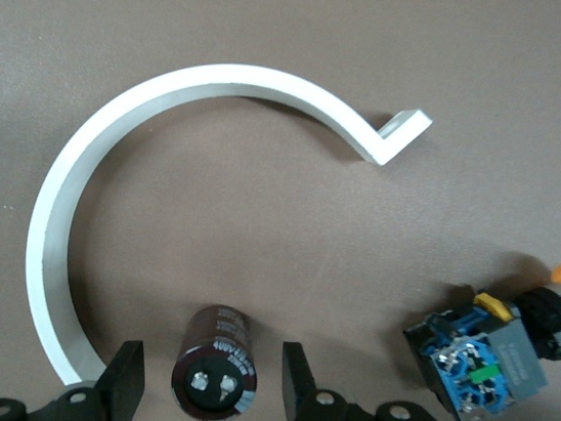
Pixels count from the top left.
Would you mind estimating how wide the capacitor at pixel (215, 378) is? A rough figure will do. 3 centimeters
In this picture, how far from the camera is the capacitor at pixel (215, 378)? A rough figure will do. 14 centimeters
